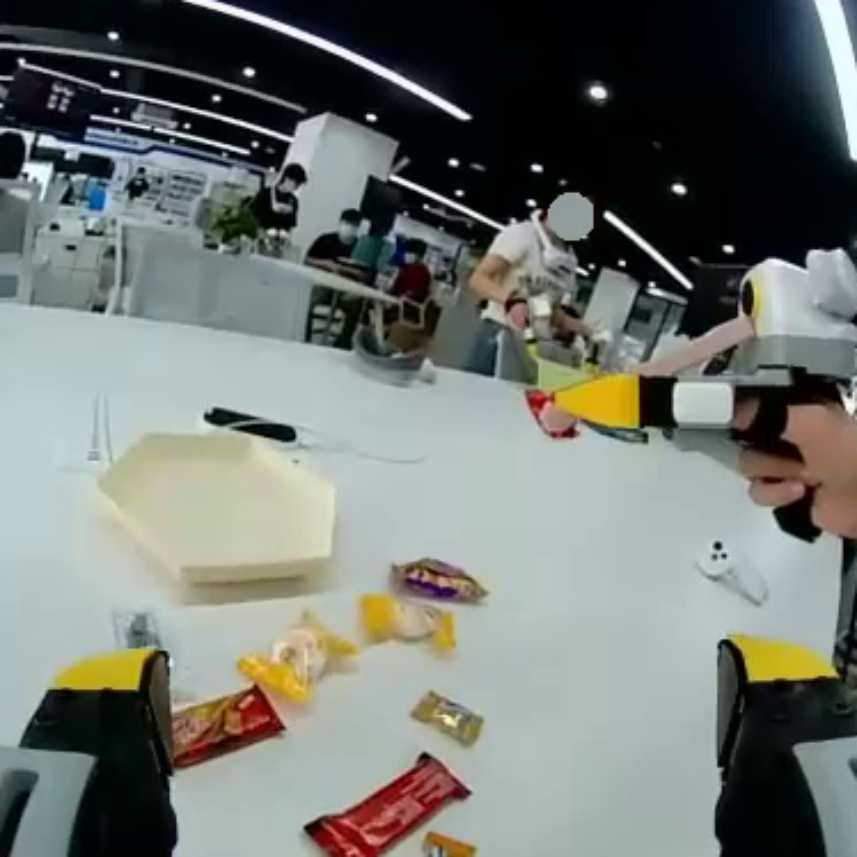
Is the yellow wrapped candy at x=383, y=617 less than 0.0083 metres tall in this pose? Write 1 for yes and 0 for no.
0
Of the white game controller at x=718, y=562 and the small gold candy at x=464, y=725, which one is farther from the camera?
white game controller
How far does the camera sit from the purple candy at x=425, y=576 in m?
0.394
